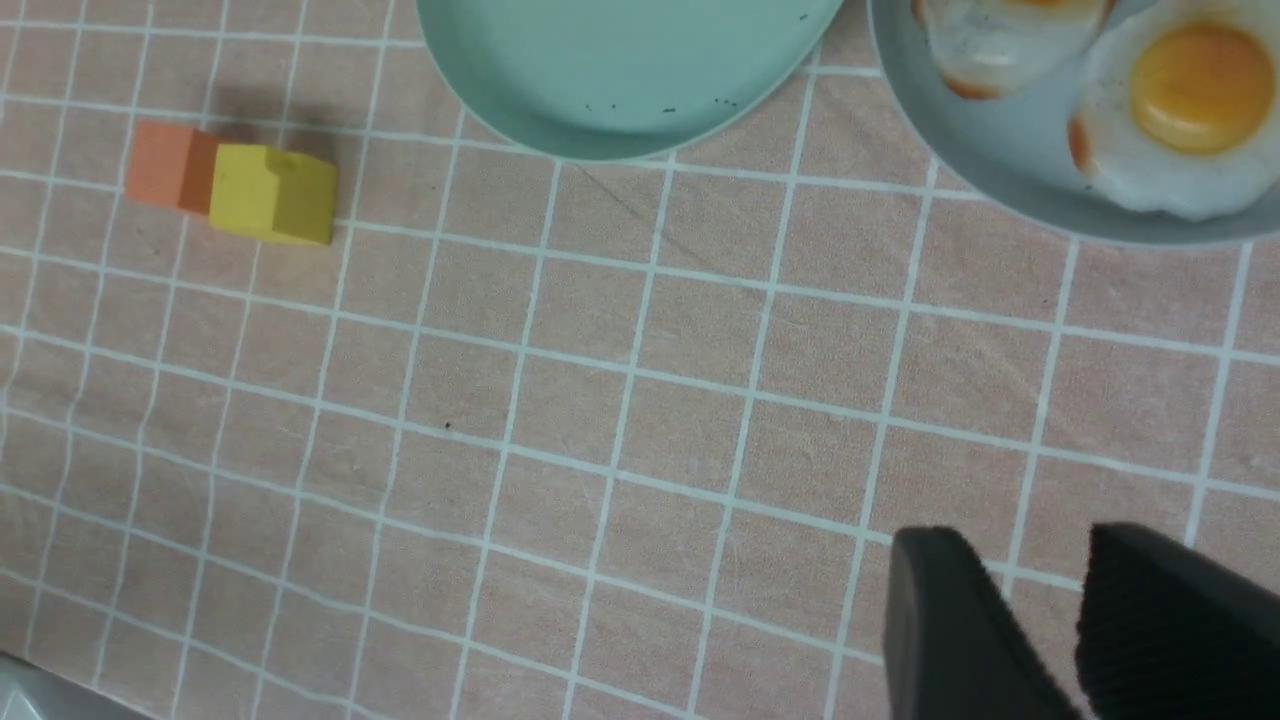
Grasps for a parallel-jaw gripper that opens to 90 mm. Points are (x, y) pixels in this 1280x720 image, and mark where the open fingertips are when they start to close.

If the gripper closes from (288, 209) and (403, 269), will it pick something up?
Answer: No

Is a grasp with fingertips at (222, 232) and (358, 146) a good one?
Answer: Yes

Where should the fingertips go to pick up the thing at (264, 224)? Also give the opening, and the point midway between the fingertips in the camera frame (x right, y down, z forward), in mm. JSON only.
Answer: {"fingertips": [[278, 289], [306, 114]], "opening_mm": 78, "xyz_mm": [-161, -76, 400]}

